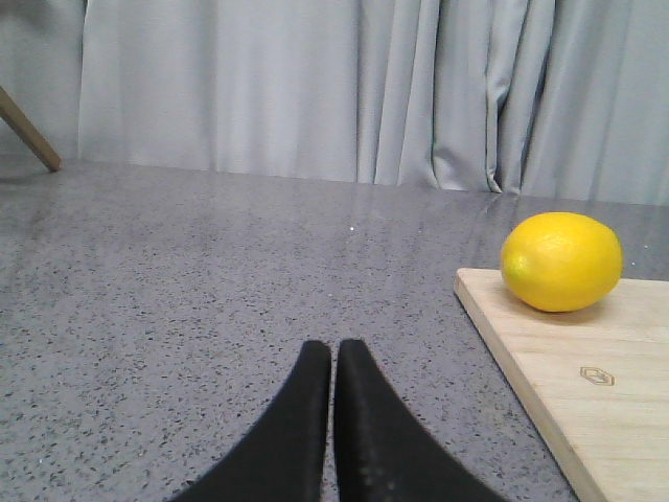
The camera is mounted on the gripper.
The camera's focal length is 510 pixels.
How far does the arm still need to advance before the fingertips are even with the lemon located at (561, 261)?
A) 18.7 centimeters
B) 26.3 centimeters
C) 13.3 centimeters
A
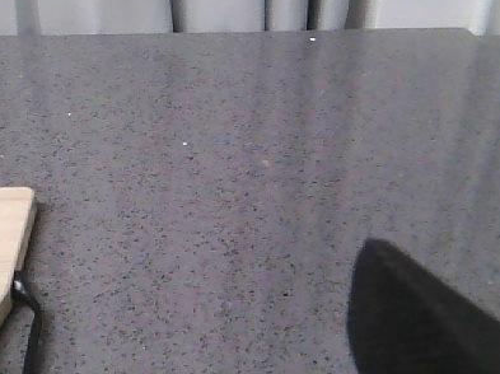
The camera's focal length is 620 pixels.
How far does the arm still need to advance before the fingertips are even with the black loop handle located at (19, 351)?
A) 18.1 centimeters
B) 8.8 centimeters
A
